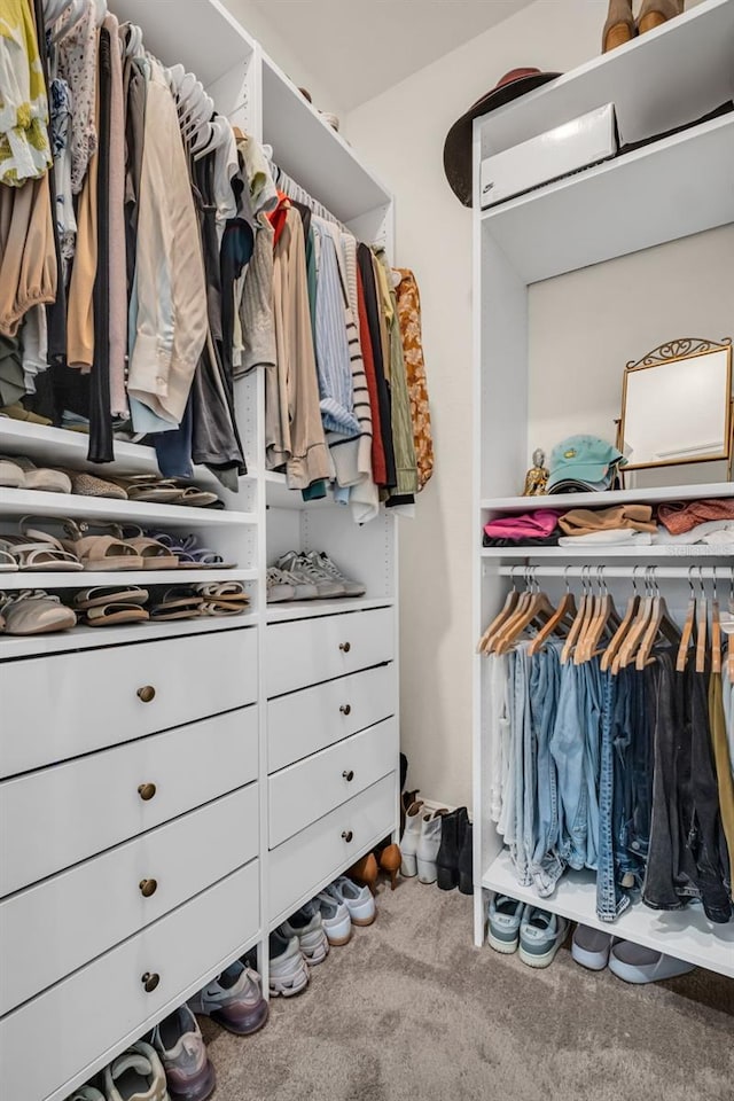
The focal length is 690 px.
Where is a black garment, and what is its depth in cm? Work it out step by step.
Pixel: (101, 279)
Endpoints: (101, 461), (104, 31)
Size in pixels = √((104 − 101)² + (461 − 31)²) = 430 px
Actual size ≈ 73.9 cm
Depth = focal length × actual size / size in pixels = 690 × 73.9 / 430 = 118.6 cm
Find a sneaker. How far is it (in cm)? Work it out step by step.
Pixel: (643, 963)
Endpoints: (609, 958), (694, 969)
Size in pixels = √((694 − 609)² + (969 − 958)²) = 86 px
Actual size ≈ 19.7 cm
Depth = focal length × actual size / size in pixels = 690 × 19.7 / 86 = 158.1 cm
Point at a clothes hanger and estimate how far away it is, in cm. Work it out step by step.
Pixel: (623, 625)
Endpoints: (604, 672), (638, 567)
Size in pixels = √((638 − 604)² + (672 − 567)²) = 110 px
Actual size ≈ 25.4 cm
Depth = focal length × actual size / size in pixels = 690 × 25.4 / 110 = 159.3 cm
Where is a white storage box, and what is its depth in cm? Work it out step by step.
Pixel: (549, 156)
Endpoints: (481, 189), (615, 124)
Size in pixels = √((615 − 481)² + (189 − 124)²) = 149 px
Actual size ≈ 34.7 cm
Depth = focal length × actual size / size in pixels = 690 × 34.7 / 149 = 160.7 cm
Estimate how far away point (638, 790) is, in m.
1.595
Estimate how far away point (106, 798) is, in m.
1.241
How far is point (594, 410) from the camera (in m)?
1.930
